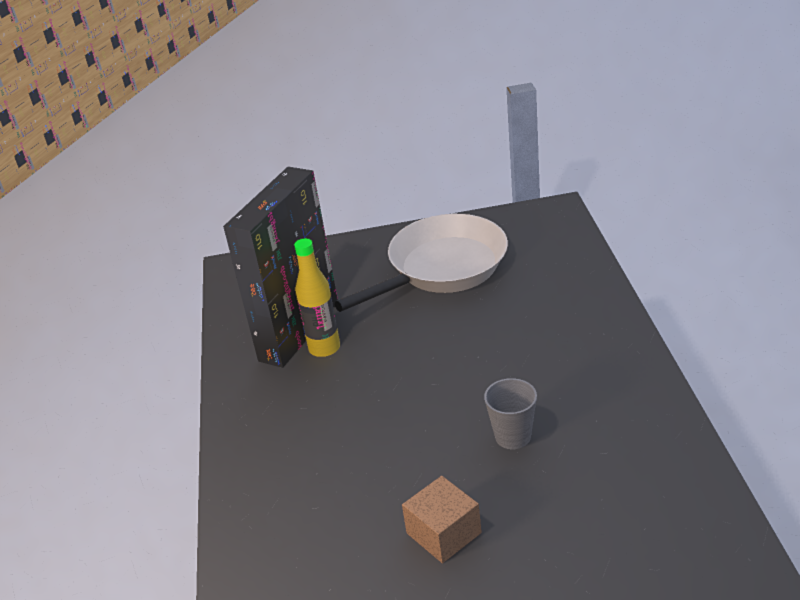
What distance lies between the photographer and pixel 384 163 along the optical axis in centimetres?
381.9

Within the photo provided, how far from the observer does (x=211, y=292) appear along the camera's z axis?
81.09 inches

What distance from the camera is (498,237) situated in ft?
6.706

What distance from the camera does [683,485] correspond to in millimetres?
1514

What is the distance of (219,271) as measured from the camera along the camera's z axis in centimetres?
211.8

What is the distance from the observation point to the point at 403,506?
1.461m

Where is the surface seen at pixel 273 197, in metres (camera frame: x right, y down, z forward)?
(-0.219, -0.177, 1.741)

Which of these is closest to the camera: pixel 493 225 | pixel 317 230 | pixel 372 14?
pixel 317 230

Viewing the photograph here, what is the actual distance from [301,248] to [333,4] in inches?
149.19

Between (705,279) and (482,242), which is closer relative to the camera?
(482,242)

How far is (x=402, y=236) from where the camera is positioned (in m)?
2.080

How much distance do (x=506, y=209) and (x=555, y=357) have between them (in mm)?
505

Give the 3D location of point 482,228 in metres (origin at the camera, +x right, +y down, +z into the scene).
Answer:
(0.171, -0.148, 2.084)

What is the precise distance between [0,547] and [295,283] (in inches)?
48.11

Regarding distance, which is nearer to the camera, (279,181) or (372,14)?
(279,181)

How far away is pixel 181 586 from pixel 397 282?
943 millimetres

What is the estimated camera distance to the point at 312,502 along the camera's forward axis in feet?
5.155
